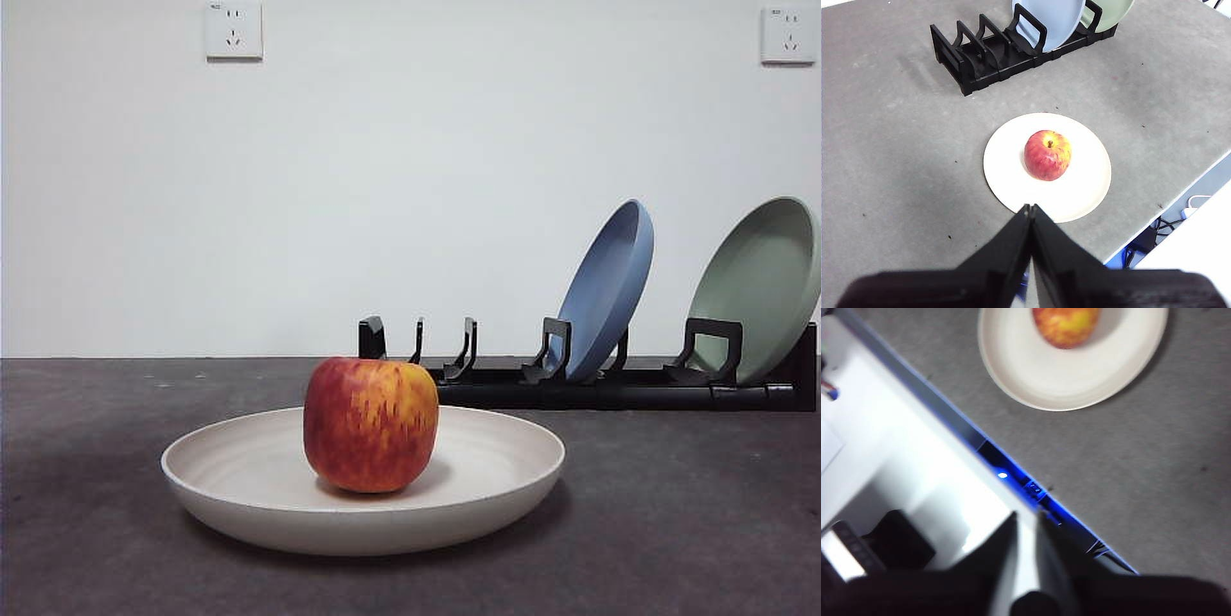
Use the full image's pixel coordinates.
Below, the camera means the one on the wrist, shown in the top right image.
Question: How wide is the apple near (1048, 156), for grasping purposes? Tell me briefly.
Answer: About 7.4cm.

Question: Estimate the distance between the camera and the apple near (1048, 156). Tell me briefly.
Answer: Somewhere near 43.2cm.

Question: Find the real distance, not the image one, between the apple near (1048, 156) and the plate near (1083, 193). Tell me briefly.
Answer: It's about 8.4cm.

